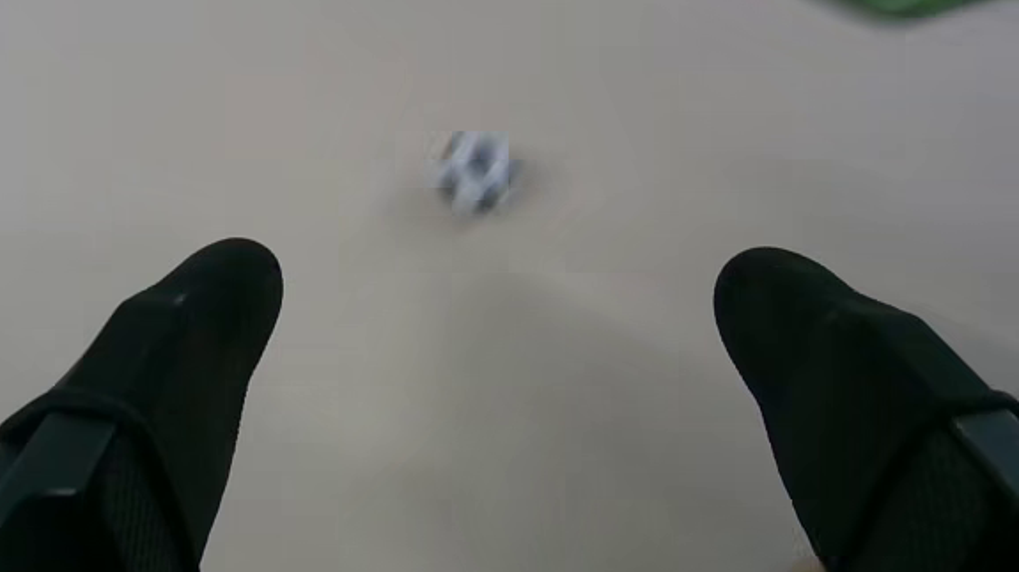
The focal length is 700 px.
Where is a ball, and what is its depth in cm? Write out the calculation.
Position in the image: (474, 167)
Endpoints: (441, 169), (511, 177)
Span in the image = sqrt((511 - 441)**2 + (177 - 169)**2) = 70 px
Actual span ~ 2.1 cm
Distance from the camera = focal length * actual span / span in the image = 700 * 2.1 / 70 = 21.0 cm
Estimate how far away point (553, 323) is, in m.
0.162
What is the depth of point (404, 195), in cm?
19.7
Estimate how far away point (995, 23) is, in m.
0.254
